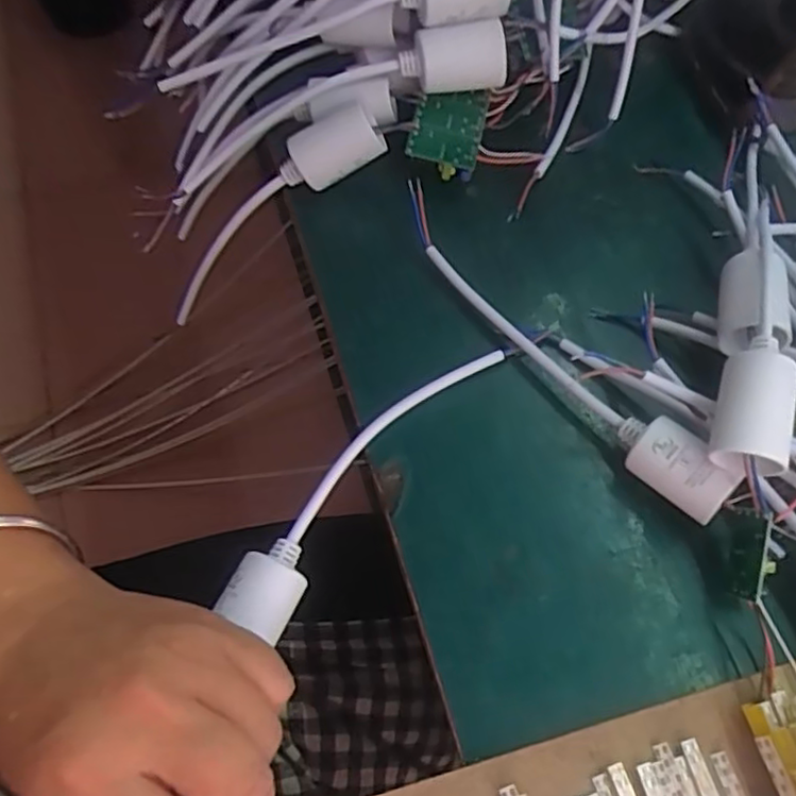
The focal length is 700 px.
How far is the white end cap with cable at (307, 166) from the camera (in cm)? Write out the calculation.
Endpoints: (177, 316), (385, 137)
Physical size ≈ 15.1 cm
Apparent size = √((385 − 177)² + (316 − 137)²) = 274 px
Depth = focal length × physical size / apparent size = 700 × 15.1 / 274 = 38.6 cm
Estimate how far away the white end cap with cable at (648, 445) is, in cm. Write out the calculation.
Endpoints: (415, 219), (724, 505)
Physical size ≈ 19.1 cm
Apparent size = √((724 − 415)² + (505 − 219)²) = 421 px
Depth = focal length × physical size / apparent size = 700 × 19.1 / 421 = 31.8 cm
